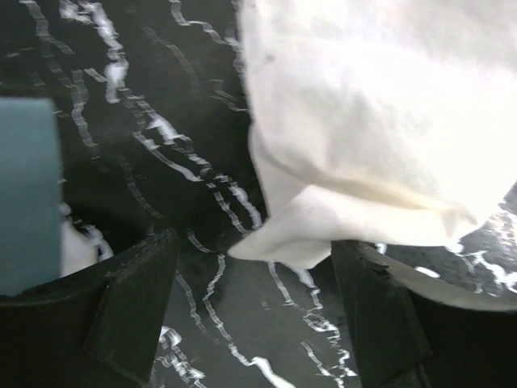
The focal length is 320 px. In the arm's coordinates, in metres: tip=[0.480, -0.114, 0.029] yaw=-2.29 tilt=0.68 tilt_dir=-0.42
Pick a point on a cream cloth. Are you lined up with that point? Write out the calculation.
Cream cloth: pixel (383, 101)
Spot straight below the gripper: (255, 237)
Gap right in the picture: about 0.051 m
Gap up in the picture: about 0.062 m
Picture right, in the arm's axes = (cos(yaw), sin(yaw)) = (cos(-2.29), sin(-2.29)) = (-0.659, -0.752)
Picture up, in the arm's axes = (-sin(yaw), cos(yaw)) = (0.752, -0.659)
Move = gap right * picture right + gap up * picture up = 0.051 * (-0.659, -0.752) + 0.062 * (0.752, -0.659) = (0.013, -0.079) m
Goal = tip + move = (0.480, -0.114) + (0.013, -0.079) = (0.493, -0.193) m
Length of the move = sqrt(0.013^2 + (-0.079)^2) = 0.080 m
Lined up (within 0.02 m)? 0.080 >= 0.02, so no
